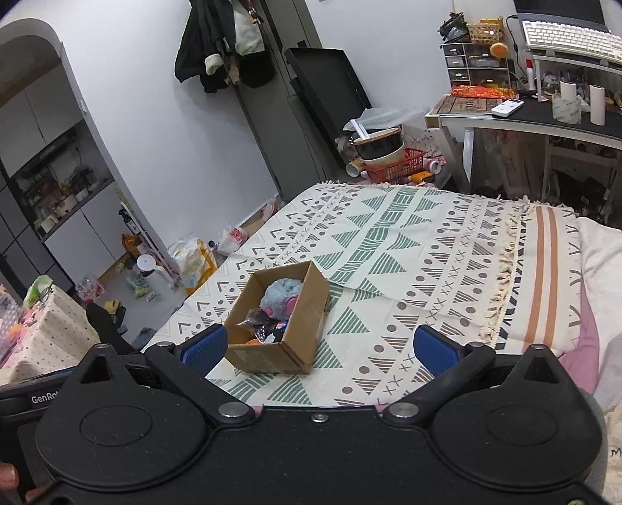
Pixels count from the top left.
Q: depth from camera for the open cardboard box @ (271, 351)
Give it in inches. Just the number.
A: 16.7
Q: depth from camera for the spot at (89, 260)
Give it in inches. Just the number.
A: 79.3
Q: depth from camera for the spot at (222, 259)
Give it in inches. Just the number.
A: 68.2
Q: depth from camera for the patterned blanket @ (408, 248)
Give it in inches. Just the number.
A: 24.2
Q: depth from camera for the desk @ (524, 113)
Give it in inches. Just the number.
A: 20.2
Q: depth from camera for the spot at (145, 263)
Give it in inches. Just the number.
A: 59.3
